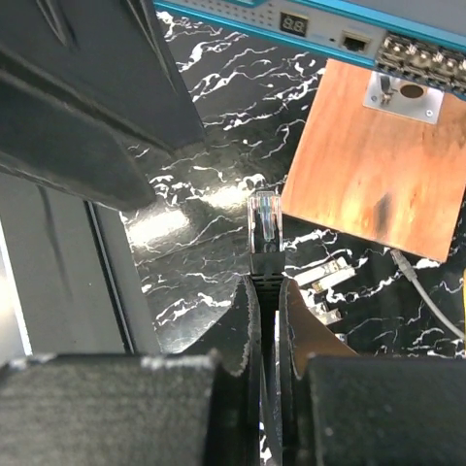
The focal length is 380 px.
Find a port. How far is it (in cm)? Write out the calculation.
Location: (352, 43)
Endpoints: (342, 39), (367, 46)
Apparent size = √((367 − 342)² + (46 − 39)²) = 26 px
Actual size ≈ 1.5 cm
Depth = focal length × actual size / apparent size = 380 × 1.5 / 26 = 21.9 cm
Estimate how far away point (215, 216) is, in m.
0.51
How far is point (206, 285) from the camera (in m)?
0.50
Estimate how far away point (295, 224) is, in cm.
50.2
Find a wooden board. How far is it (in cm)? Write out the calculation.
Location: (376, 175)
Endpoints: (303, 134), (465, 184)
Apparent size = √((465 − 303)² + (184 − 134)²) = 170 px
Actual size ≈ 22.0 cm
Depth = focal length × actual size / apparent size = 380 × 22.0 / 170 = 49.2 cm
